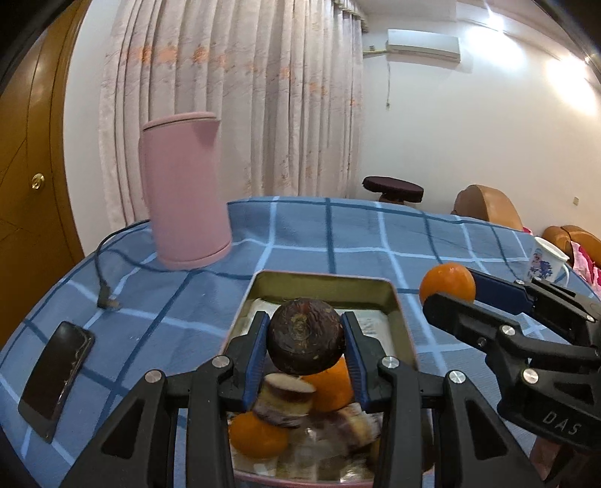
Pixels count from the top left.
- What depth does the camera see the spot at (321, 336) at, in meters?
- The depth is 0.10 m.
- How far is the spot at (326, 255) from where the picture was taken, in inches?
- Estimated at 15 in.
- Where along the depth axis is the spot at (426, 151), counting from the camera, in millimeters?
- Estimated at 2100 mm.
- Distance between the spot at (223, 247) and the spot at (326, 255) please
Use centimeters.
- Around 17 cm, point to point.
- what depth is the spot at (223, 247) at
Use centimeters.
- The depth is 36 cm.
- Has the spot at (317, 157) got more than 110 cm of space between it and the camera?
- Yep
